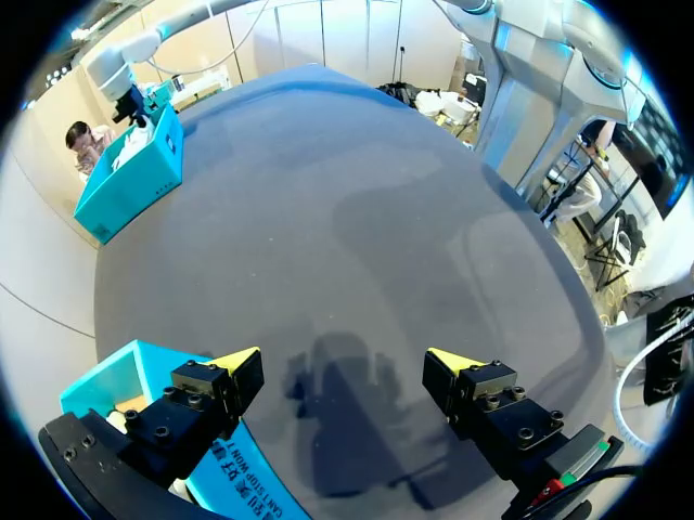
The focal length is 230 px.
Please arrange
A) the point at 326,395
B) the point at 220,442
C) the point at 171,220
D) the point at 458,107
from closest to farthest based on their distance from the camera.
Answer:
1. the point at 220,442
2. the point at 326,395
3. the point at 171,220
4. the point at 458,107

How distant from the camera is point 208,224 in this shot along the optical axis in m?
0.353

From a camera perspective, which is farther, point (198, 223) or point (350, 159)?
point (350, 159)

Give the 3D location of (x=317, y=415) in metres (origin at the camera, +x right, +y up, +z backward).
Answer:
(-0.033, -0.177, -0.228)

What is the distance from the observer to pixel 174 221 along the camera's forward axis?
1.187ft

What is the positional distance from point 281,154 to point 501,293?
484mm

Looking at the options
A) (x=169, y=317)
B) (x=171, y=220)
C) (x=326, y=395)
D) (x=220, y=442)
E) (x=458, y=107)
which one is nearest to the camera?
(x=220, y=442)

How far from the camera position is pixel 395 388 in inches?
9.50

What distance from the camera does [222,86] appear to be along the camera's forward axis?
1.268 metres

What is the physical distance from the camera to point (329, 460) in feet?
0.656

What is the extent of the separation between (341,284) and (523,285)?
0.300m

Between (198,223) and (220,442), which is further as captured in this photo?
(198,223)

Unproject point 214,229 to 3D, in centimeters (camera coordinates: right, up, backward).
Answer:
(-22.6, 6.3, -34.8)

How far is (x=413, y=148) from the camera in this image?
1.420ft

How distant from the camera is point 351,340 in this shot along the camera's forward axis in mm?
269

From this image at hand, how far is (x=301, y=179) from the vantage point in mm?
391

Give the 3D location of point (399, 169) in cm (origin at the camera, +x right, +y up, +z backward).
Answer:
(10.4, 18.2, -40.1)

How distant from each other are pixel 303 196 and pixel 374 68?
2.438 meters

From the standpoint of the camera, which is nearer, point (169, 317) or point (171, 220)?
point (169, 317)

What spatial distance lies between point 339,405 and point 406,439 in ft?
0.309

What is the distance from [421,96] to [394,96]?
28.6 cm

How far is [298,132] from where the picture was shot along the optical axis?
0.467m

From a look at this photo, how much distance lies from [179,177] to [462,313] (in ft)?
2.041
